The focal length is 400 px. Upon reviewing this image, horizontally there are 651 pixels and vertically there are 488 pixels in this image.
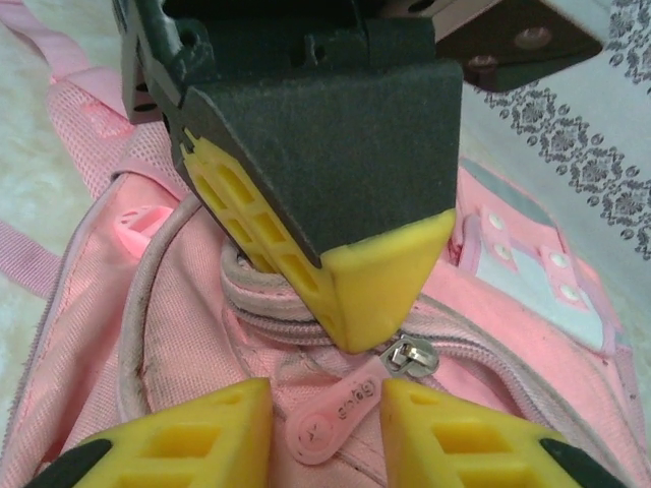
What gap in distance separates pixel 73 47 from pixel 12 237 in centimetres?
18.3

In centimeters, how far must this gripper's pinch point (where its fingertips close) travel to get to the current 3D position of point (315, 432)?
1.0

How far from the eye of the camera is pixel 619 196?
514 millimetres

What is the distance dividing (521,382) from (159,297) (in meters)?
0.11

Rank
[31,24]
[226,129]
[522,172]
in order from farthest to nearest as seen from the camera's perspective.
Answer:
[522,172], [31,24], [226,129]

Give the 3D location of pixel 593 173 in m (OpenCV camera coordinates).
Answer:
(0.358, -0.100, 0.529)

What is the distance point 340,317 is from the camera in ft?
0.28

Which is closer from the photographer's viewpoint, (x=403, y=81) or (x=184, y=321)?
(x=403, y=81)

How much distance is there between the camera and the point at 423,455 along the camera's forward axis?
60 mm

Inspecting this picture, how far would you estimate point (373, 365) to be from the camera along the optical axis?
0.10 metres

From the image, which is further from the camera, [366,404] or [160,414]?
[366,404]

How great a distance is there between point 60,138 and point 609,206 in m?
0.61

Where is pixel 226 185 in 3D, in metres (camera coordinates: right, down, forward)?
(-0.020, -0.013, 0.080)

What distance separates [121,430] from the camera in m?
0.07

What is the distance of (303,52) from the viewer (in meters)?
0.08

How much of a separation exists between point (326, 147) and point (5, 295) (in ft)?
0.63

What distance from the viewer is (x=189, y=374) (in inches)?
4.21

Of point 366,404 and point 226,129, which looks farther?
point 366,404

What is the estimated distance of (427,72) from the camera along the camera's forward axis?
7.9cm

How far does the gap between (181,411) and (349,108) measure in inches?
2.49

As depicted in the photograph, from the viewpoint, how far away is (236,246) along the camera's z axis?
0.11m

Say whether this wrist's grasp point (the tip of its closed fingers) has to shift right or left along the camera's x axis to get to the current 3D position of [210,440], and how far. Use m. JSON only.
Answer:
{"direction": "left", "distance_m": 0.021}

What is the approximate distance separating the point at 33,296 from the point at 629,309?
59.3 cm

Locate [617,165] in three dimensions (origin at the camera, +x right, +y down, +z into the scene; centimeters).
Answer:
(37.7, -10.7, 51.0)

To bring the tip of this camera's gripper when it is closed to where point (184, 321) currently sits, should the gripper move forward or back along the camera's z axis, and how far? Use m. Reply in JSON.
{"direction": "forward", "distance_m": 0.022}

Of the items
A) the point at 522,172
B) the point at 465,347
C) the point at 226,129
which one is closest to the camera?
the point at 226,129

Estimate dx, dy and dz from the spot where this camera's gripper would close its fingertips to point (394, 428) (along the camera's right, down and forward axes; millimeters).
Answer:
(13, 1, -14)
